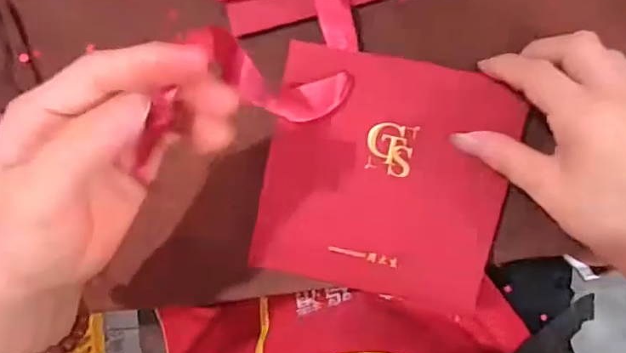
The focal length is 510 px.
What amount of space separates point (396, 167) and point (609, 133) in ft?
0.357

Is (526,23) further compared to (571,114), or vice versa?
(526,23)

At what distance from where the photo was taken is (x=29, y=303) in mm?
222

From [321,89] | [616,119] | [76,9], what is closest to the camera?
[616,119]

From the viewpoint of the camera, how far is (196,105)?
0.198m

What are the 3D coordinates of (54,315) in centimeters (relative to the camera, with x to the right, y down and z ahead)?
(-12.3, 6.6, 24.0)

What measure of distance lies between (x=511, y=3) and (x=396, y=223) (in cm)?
14.3

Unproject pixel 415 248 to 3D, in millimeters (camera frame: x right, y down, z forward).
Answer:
(61, 43, 307)

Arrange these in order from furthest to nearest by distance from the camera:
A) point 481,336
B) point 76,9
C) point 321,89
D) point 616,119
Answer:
point 481,336 → point 76,9 → point 321,89 → point 616,119

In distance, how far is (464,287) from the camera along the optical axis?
1.000 ft

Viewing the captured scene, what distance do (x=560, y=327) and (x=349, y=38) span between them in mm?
291

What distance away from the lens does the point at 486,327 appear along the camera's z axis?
0.380 metres

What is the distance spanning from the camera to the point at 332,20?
0.966ft

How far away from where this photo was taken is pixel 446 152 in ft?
0.975

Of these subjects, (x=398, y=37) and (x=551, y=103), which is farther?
(x=398, y=37)

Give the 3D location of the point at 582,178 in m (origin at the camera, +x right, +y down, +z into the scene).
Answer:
(0.129, 0.001, 0.248)

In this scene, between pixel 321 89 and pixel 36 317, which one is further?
pixel 321 89

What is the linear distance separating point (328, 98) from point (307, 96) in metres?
0.012

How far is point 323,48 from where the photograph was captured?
0.300m

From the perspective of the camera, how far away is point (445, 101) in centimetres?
29.8

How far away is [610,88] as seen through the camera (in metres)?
0.243

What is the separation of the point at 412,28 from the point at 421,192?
97mm

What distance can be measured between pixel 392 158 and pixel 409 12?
3.39 inches
